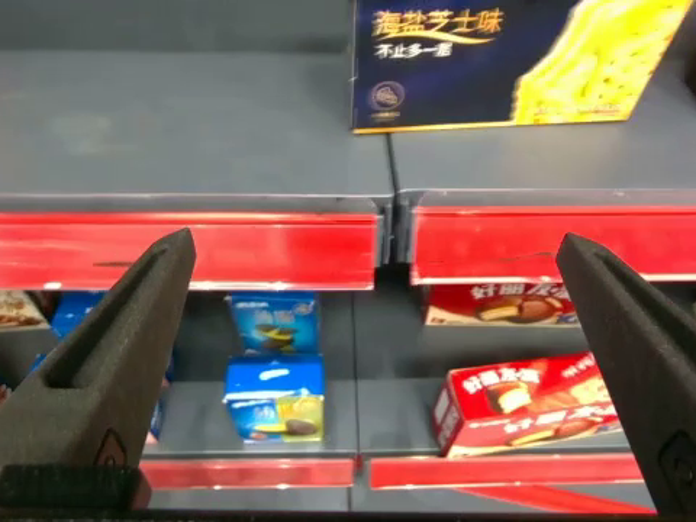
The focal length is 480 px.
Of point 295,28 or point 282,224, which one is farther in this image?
point 295,28

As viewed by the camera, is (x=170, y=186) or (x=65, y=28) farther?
(x=65, y=28)

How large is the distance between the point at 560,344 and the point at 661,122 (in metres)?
0.418

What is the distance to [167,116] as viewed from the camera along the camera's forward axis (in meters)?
0.263

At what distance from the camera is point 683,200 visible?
0.228 m

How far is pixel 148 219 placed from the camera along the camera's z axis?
0.221 metres

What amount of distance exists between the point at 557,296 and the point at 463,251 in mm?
410

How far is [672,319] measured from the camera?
0.090 m

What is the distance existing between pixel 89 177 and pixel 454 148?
0.182 meters

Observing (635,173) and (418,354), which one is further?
(418,354)

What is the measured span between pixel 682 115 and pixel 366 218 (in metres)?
0.197

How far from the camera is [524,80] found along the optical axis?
240 millimetres

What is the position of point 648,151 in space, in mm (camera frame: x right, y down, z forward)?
(157, -57, 247)

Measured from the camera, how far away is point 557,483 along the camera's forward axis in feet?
1.797

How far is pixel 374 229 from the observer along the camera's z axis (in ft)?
0.734

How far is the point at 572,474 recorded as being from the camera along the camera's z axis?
0.541 meters

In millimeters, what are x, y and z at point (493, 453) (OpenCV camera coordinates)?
(163, 215, 532)

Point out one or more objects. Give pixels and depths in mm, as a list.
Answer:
- red strip (247, 247): 227 mm
